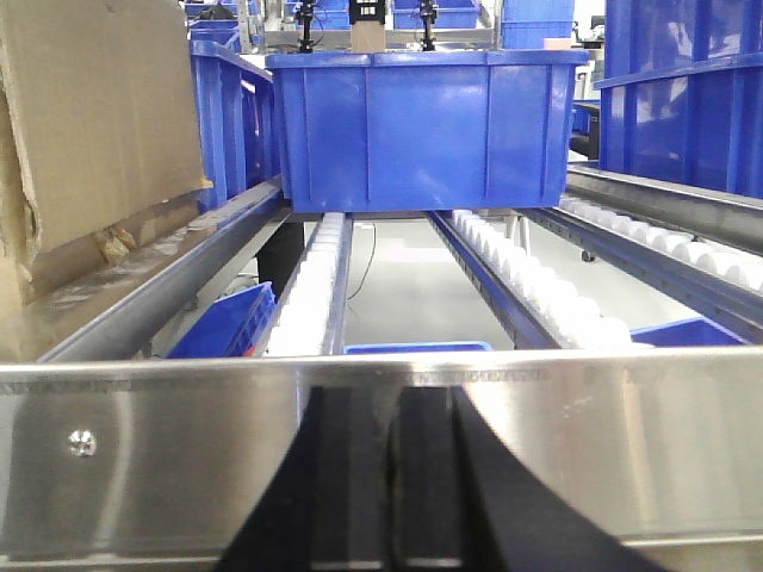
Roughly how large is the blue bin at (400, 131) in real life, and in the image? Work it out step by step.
True size ≈ 33.4 cm
Endpoints: (280, 133), (570, 129)
Size in pixels = sqrt((570 - 280)^2 + (133 - 129)^2) = 290 px
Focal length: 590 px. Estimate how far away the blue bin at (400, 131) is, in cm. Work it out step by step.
Depth = focal length * true size / size in pixels = 590 * 33.4 / 290 = 68.0 cm
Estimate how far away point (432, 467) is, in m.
0.085
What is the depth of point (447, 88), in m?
0.657
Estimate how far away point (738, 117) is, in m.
0.694
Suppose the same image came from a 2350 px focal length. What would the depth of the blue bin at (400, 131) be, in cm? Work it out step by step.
Depth = focal length * true size / size in pixels = 2350 * 33.4 / 290 = 270.7 cm
